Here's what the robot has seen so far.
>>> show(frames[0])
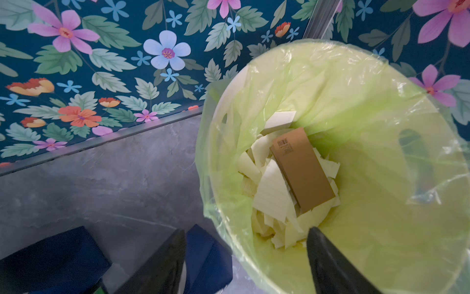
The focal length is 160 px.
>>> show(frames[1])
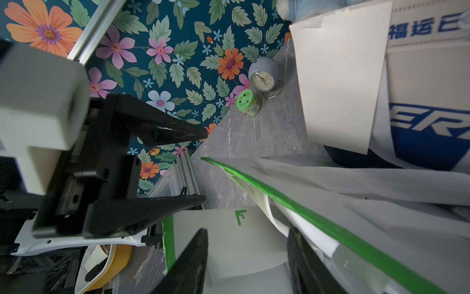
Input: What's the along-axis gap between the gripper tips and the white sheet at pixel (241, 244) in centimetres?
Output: 5.6
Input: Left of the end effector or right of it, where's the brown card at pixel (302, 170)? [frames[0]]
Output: right
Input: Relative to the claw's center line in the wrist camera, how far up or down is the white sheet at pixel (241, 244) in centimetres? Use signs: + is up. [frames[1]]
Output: -9.1
